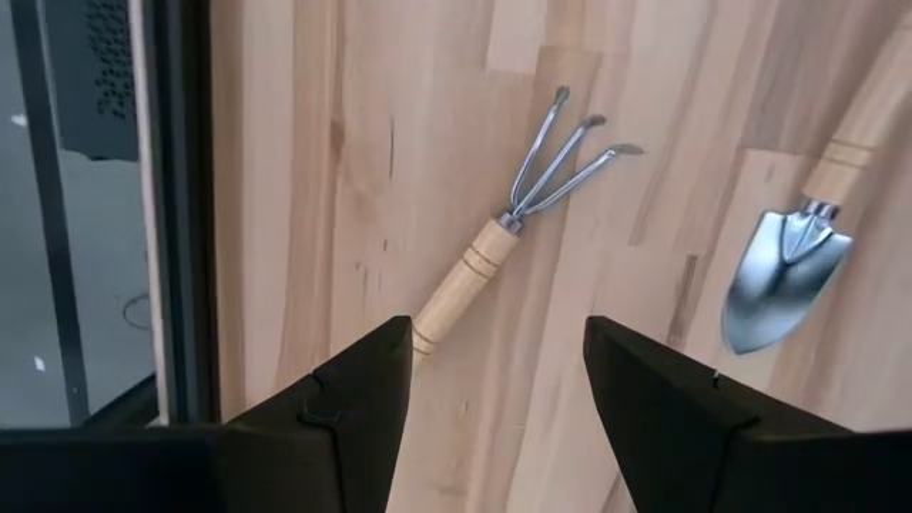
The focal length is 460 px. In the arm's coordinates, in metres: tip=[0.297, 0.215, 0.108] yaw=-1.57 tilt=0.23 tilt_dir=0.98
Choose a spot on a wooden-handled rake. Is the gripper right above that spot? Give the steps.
Wooden-handled rake: pixel (492, 247)
Where the gripper would land: (528, 246)
Gap right in the picture ≈ -0.016 m
Gap up in the picture ≈ 0.001 m
Picture right, in the arm's axes = (cos(yaw), sin(yaw)) = (cos(-1.57), sin(-1.57)) = (0.001, -1.000)
Picture up, in the arm's axes = (-sin(yaw), cos(yaw)) = (1.000, 0.001)
Move = gap right × picture right + gap up × picture up = -0.016 × (0.001, -1.000) + 0.001 × (1.000, 0.001) = (0.001, 0.016) m
New position = tip + move = (0.297, 0.215) + (0.001, 0.016) = (0.298, 0.231) m
Distance to move = √(0.001² + 0.016²) = 0.016 m
Lined up (within 0.02 m)? 0.016 < 0.02, so yes
